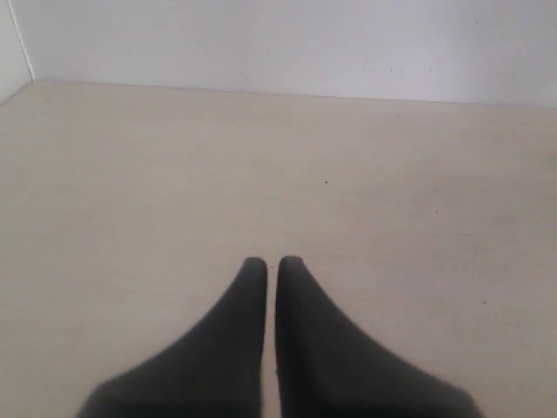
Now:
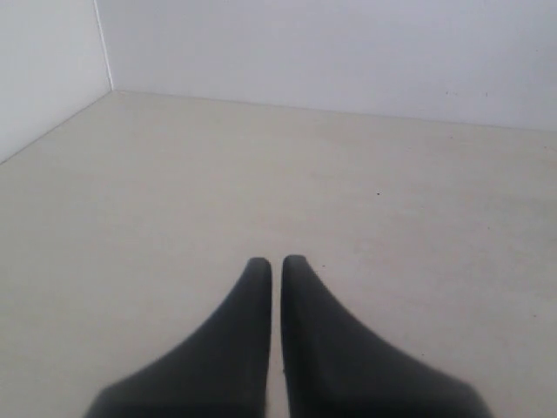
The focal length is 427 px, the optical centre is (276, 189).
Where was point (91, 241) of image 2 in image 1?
[23, 263]
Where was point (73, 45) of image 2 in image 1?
out of view
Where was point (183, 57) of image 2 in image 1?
[109, 37]
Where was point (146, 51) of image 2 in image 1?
[67, 34]
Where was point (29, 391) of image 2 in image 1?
out of view
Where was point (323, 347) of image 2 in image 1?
on the gripper
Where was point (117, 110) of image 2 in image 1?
[42, 104]
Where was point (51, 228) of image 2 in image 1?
out of view
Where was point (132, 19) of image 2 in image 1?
out of view
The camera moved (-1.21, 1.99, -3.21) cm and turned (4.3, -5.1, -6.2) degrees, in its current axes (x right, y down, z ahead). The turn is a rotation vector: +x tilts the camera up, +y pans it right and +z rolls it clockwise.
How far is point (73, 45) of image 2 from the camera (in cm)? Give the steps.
Same point in image 1: out of view, so can't triangulate
Estimated depth ≈ 65.8 cm
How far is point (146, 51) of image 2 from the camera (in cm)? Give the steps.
Same point in image 1: (67, 34)
Lens distortion: small
Without the rotation = (67, 34) rotated by (-4.3, 5.1, 6.2) degrees = (132, 56)
Shift in x = 132 − 146 = -14 px
Pixels from centre = 132 − 276 = -144 px
Depth = (focal length × move right − pixels from centre × move ahead) / shift = (427 × (-1.21) − (-144) × (-3.21)) / (-14) = (-516.67 − 462.24) / (-14) = -978.91 / (-14) = 69.9 cm
